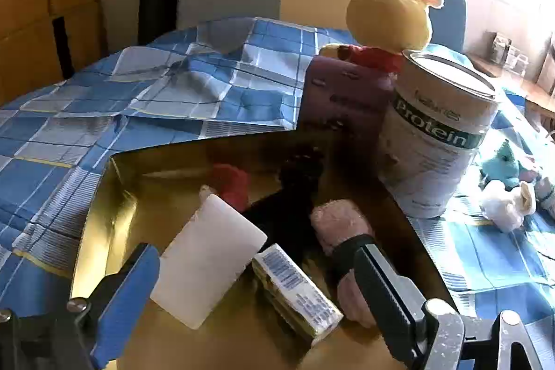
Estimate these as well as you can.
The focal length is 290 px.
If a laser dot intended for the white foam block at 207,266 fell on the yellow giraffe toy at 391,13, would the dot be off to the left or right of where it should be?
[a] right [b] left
a
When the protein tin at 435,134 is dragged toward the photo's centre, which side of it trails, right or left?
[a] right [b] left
a
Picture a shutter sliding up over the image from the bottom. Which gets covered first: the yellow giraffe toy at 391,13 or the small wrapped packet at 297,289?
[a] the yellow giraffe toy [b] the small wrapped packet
b
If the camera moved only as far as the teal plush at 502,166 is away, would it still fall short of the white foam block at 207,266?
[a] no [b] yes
a
